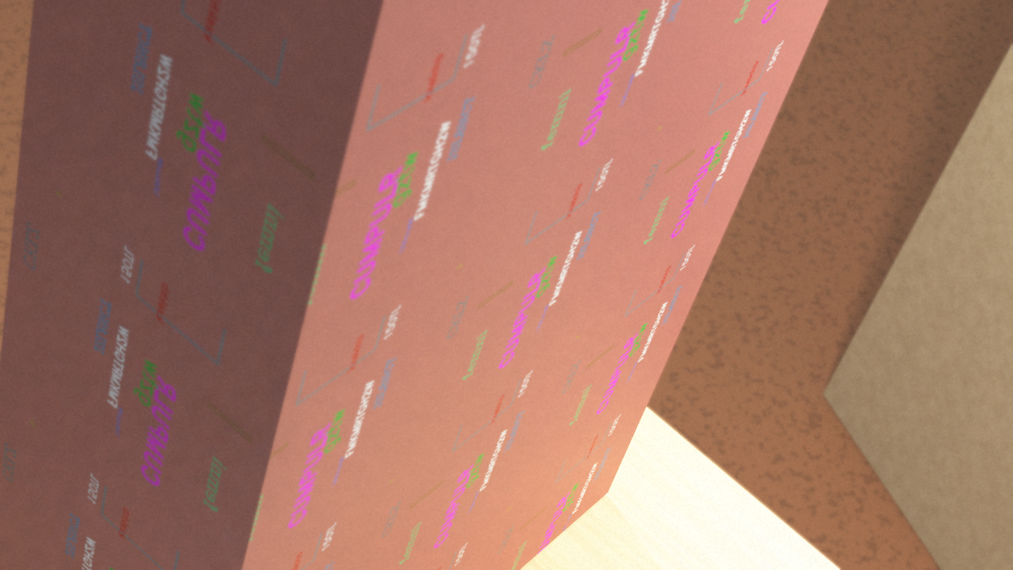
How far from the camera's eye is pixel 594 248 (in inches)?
14.67

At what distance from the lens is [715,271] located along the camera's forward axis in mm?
2738

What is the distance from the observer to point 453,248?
1.034ft

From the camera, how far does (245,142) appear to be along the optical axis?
0.28m

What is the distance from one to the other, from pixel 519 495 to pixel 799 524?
206.1cm

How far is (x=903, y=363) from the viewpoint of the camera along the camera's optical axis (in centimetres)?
245.6

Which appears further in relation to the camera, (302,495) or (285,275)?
(302,495)

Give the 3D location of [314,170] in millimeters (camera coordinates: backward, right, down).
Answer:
(-269, -26, -16)

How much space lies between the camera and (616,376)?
441 millimetres

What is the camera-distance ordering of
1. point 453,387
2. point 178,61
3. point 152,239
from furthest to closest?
1. point 453,387
2. point 152,239
3. point 178,61

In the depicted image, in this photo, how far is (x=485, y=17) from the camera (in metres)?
0.27

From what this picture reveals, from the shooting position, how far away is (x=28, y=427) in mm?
353

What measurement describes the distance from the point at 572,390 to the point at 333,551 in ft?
0.26

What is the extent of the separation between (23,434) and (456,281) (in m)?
0.09

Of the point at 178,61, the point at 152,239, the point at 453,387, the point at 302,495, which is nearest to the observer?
the point at 178,61

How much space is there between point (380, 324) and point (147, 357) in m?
0.04

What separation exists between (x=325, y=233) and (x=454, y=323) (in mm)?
67

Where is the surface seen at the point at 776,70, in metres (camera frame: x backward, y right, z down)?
(-0.395, 0.054, -0.043)

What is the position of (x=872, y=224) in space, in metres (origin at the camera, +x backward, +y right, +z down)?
(-2.890, 0.534, -0.088)

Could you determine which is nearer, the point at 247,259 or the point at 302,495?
the point at 247,259

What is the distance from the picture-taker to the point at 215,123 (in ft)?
0.91

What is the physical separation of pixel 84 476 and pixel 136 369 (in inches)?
1.44

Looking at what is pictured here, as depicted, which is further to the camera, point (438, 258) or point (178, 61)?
point (438, 258)
